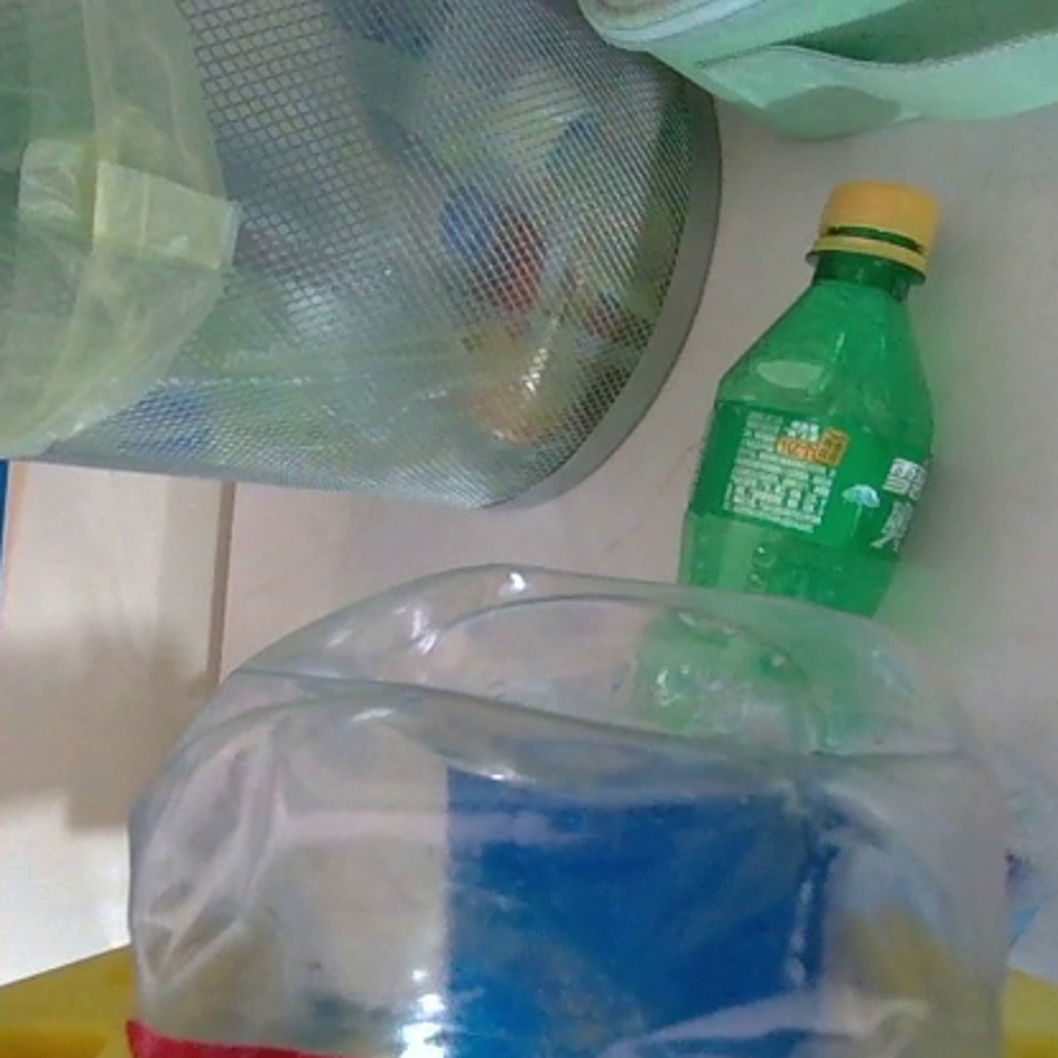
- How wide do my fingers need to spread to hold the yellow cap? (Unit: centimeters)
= 1.8
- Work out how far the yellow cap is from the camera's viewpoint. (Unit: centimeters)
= 25.9
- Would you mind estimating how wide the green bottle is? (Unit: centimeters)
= 5.4
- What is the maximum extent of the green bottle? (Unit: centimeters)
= 10.9
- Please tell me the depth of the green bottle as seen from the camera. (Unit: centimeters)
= 25.3
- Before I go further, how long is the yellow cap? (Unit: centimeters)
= 2.9
